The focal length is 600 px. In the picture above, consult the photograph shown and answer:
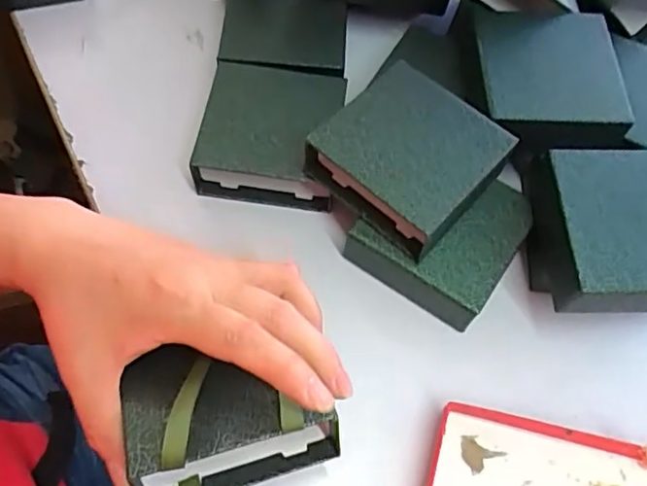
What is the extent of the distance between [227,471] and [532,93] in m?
0.281

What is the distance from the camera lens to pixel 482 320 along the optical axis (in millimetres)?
383

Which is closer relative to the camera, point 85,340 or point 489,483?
point 85,340

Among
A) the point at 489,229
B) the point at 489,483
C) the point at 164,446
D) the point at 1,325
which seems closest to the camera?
the point at 164,446

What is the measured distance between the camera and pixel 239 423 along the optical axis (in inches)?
10.55

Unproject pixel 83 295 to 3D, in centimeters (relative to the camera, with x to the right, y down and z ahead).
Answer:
(-11.3, 2.5, 28.2)

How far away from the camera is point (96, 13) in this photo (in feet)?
1.551

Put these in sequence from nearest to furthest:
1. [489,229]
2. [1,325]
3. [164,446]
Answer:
[164,446]
[489,229]
[1,325]

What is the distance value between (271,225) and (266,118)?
2.83 inches

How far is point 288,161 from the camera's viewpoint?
0.376 m

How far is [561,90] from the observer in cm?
37.3

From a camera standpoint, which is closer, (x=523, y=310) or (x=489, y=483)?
(x=489, y=483)

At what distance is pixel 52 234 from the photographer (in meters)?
0.291

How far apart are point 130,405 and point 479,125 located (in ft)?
0.812

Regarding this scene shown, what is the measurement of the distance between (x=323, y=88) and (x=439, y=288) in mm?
159

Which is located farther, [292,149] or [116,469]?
[292,149]

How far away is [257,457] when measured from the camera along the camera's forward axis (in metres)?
0.290

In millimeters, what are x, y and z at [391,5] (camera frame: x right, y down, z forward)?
(51, -180, 453)

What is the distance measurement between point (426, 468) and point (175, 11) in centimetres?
38.5

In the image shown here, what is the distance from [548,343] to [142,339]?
255mm

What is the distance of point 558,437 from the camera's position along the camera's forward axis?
0.335 metres

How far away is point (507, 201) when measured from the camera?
1.252 feet

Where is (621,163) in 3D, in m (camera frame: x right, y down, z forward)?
(0.176, -0.047, 0.354)
